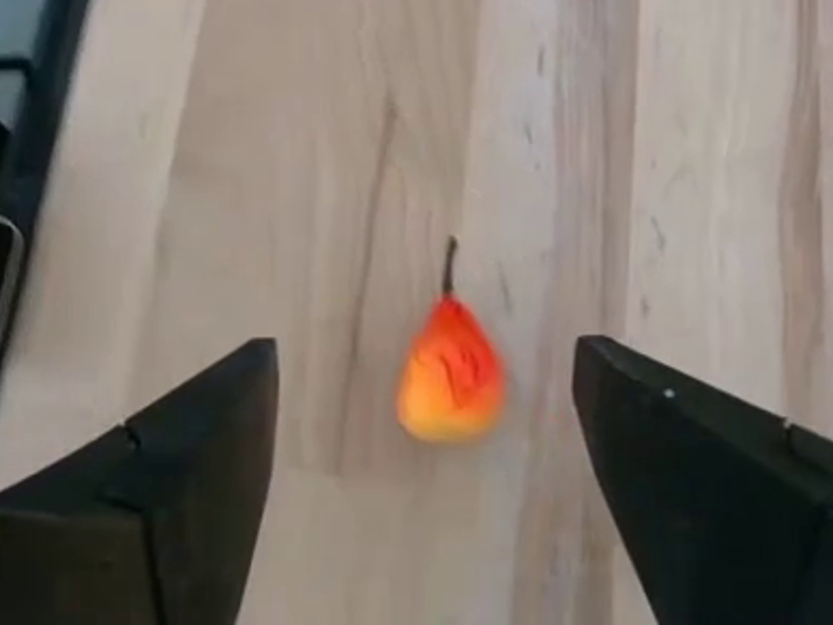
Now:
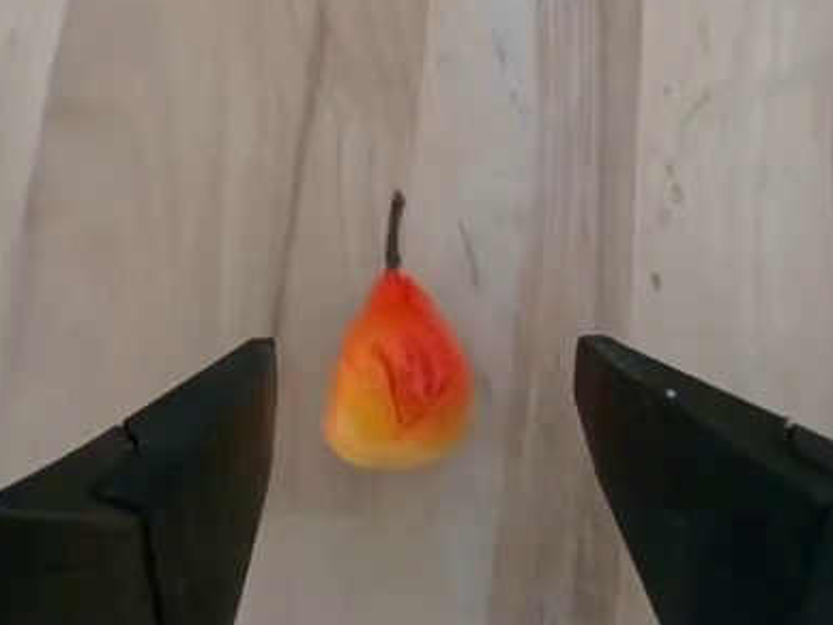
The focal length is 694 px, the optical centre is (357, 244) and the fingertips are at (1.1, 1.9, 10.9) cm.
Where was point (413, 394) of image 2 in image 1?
[465, 385]
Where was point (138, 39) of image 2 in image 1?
[245, 117]
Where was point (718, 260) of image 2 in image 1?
[691, 293]
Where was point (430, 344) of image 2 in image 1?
[476, 350]
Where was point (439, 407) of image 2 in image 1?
[482, 395]
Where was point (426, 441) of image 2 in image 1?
[472, 421]
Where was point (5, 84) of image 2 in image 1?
[139, 150]
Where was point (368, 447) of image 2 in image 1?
[430, 425]
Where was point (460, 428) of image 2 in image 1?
[497, 412]
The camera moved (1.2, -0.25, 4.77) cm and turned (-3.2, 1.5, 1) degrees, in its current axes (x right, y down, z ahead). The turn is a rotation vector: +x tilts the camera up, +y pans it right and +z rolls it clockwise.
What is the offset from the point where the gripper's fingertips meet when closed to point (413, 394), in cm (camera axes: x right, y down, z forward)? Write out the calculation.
In image 1: (465, 385)
Lens distortion: small
With the camera's turn undone = (465, 385) rotated by (3.2, -1.5, -1) degrees = (448, 343)
Parallax in y = 343 - 394 = -51 px
Pixels from centre = 343 - 244 = 99 px
Depth = (focal length × move down - pixels from centre × move ahead) / parallax = (694 × (-0.25) - 99 × 4.77) / (-51) = (-173.5 - 472.23) / (-51) = -645.73 / (-51) = 12.7 cm
Right of the camera = (x - centre x) × depth / focal length = (413 - 357) × 12.7 / 694 = 1.0 cm
Down from the camera = (y - centre y) × depth / focal length = (394 - 244) × 12.7 / 694 = 2.7 cm
From the fingertips = (right, down, depth) - fingertips = (1.0, 2.7, 12.7) - (1.1, 1.9, 10.9) = (-0.1, 0.8, 1.8) cm
Is that point where the fingertips would close? maybe
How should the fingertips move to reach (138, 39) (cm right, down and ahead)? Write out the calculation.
In image 1: (245, 117)
Lens distortion: small
With the camera's turn undone = (245, 117) rotated by (3.2, -1.5, -1) degrees = (222, 78)
Parallax in x = 222 - 138 = 84 px
Pixels from centre = 222 - 357 = -135 px
Depth = (focal length × move right - pixels from centre × move ahead) / parallax = (694 × 1.2 - (-135) × 4.77) / 84 = (832.8 - (-643.95)) / 84 = 1476.75 / 84 = 17.6 cm
Right of the camera = (x - centre x) × depth / focal length = (138 - 357) × 17.6 / 694 = -5.6 cm
Down from the camera = (y - centre y) × depth / focal length = (39 - 244) × 17.6 / 694 = -5.2 cm
From the fingertips = (right, down, depth) - fingertips = (-5.6, -5.2, 17.6) - (1.1, 1.9, 10.9) = (-6.7, -7.1, 6.7) cm
Is that point where the fingertips would close? no
